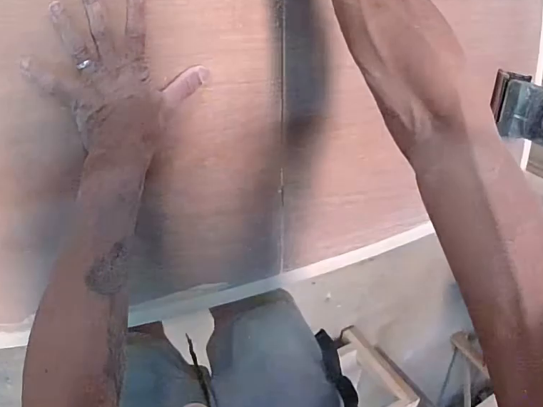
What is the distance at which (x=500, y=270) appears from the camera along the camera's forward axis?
19.2 cm

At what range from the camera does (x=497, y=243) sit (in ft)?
0.650

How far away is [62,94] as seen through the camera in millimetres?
347

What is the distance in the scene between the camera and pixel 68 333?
245mm

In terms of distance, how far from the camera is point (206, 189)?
18.95 inches

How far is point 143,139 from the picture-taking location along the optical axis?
34.8 cm

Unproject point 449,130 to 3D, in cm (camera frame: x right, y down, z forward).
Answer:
(11.4, -4.3, 25.9)

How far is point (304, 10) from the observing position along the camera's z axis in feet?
1.428

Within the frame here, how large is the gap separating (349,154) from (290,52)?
0.161 meters

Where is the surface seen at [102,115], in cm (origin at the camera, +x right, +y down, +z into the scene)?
(-14.4, -7.2, 34.9)

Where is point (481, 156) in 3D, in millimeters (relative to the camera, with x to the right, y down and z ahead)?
(121, -23, 231)

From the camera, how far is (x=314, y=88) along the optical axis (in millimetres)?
486

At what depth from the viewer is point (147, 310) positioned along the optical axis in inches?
21.48
